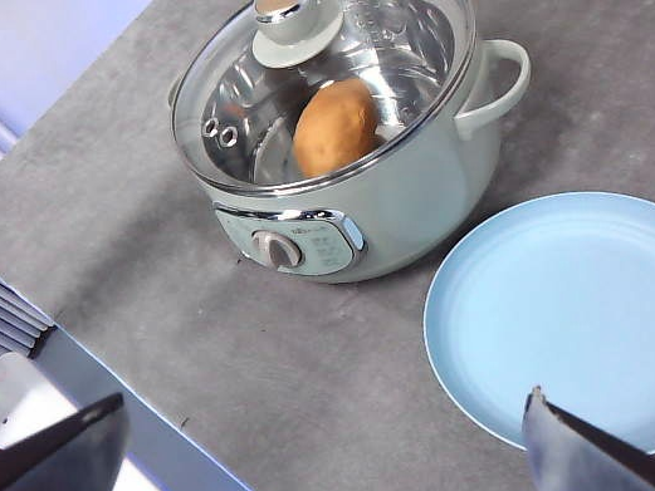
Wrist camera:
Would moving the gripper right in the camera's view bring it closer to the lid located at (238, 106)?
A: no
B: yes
A
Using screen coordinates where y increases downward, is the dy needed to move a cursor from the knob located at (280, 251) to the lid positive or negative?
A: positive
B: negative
B
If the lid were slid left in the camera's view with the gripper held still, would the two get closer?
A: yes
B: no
B
